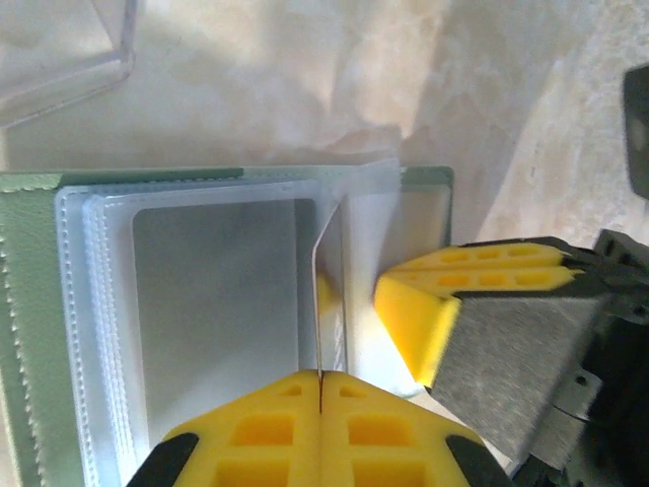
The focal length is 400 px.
Of the spot at (527, 135) and the spot at (63, 265), the one farther from the camera is the spot at (527, 135).
The distance between the lens and the spot at (581, 179) is 0.298 metres.
Seen from the camera, the spot at (266, 257) lies at a depth of 0.121 metres.
The distance between the lens and the spot at (294, 46) is 0.116 metres.
The depth of the spot at (432, 25) is 0.154 metres.
The depth of the spot at (25, 226) is 0.081 metres.
